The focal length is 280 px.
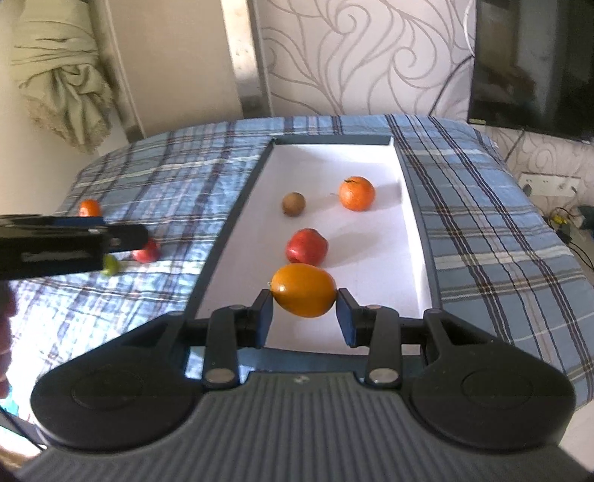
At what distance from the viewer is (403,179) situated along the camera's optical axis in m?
0.288

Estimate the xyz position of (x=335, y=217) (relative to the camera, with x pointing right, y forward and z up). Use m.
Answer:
(0.041, 0.291, 0.025)

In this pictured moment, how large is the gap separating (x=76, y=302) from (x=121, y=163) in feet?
1.159

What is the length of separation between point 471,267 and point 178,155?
0.477 metres

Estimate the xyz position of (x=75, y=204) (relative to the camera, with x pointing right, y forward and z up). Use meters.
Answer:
(-0.429, 0.411, 0.064)

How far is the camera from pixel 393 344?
0.230 ft

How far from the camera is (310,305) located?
0.135 m

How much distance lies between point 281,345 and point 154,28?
646 mm

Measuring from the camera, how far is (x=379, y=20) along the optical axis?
1.399ft

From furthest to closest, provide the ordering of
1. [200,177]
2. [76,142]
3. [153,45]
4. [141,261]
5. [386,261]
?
[76,142]
[153,45]
[200,177]
[141,261]
[386,261]

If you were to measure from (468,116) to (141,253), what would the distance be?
2.135ft

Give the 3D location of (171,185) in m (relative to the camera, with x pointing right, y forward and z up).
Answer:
(-0.193, 0.392, 0.083)

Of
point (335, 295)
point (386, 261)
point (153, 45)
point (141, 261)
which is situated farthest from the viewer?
point (153, 45)

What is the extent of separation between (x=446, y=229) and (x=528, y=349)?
0.505ft

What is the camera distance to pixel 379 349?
69mm

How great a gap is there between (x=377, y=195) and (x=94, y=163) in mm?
635

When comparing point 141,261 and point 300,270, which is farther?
point 141,261

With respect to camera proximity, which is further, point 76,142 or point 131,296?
point 76,142

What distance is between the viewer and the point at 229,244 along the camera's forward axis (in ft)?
0.805

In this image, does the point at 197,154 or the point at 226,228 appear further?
the point at 197,154

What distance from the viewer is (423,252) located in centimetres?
20.2

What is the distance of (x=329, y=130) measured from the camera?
17.56 inches

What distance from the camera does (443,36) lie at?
423mm
